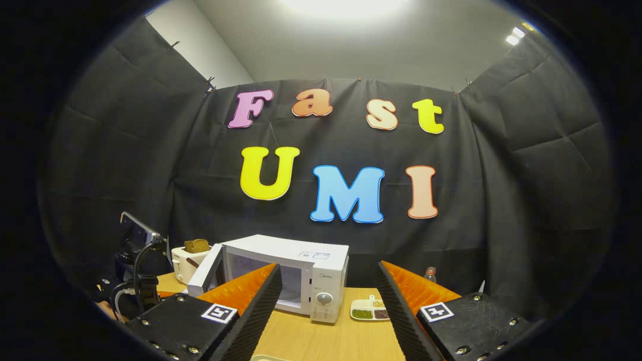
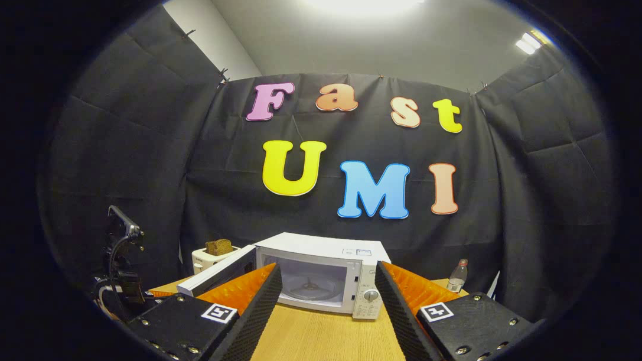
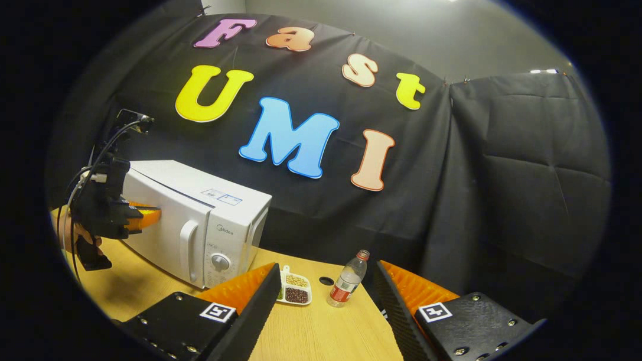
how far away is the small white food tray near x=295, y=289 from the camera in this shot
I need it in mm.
About 445 mm
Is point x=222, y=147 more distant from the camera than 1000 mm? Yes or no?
No
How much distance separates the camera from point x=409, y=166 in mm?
About 849 mm
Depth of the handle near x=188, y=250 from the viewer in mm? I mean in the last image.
About 265 mm
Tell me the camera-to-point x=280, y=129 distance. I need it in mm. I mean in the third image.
About 729 mm
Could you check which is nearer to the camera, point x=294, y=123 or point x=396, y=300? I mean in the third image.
Point x=396, y=300
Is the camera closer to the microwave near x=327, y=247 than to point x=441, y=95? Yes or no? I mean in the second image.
Yes
